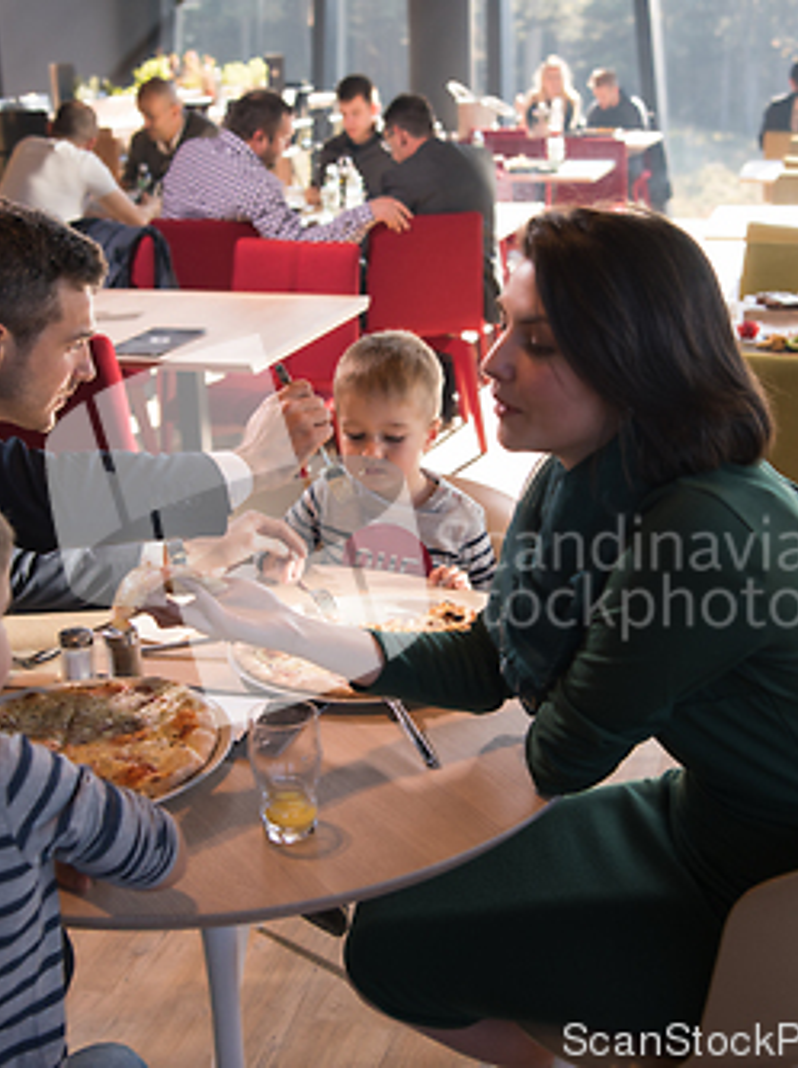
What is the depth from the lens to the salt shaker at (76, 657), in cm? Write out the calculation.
Opposite edges: (75, 626), (80, 680)
True size parallel to the image plane ≈ 6.7 cm
Size in pixels = √((80 - 75)² + (680 - 626)²) = 54 px
Focal length ≈ 1260 px
Distance from the camera = focal length × true size / size in pixels = 1260 × 6.7 / 54 = 156.3 cm
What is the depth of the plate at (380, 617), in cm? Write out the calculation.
Opposite edges: (229, 651), (478, 610)
True size parallel to the image plane ≈ 34.6 cm
Size in pixels = √((478 - 229)² + (651 - 610)²) = 252 px
Distance from the camera = focal length × true size / size in pixels = 1260 × 34.6 / 252 = 173.0 cm
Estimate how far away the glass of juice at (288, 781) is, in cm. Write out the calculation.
Opposite edges: (283, 702), (283, 844)
True size parallel to the image plane ≈ 13.8 cm
Size in pixels = 844 - 702 = 142 px
Distance from the camera = focal length × true size / size in pixels = 1260 × 13.8 / 142 = 122.5 cm
